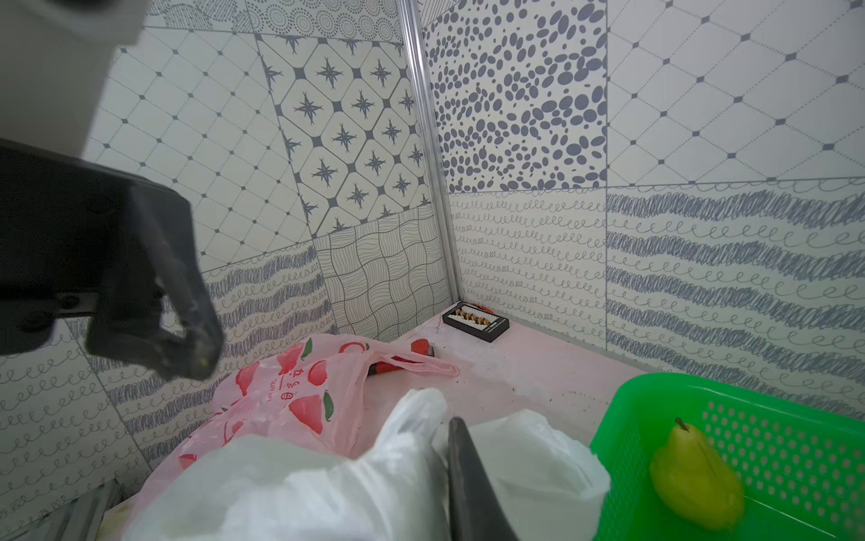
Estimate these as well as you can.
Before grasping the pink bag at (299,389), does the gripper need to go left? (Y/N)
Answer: Y
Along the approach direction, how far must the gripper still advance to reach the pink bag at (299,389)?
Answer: Projected onto the approach axis, the distance from the fingertips to the pink bag at (299,389) comes to 24.0 centimeters.
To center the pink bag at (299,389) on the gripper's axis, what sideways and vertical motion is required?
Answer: Aligning the claw with the pink bag at (299,389) in the tool frame takes 18.2 centimeters to the left and 24.5 centimeters down.
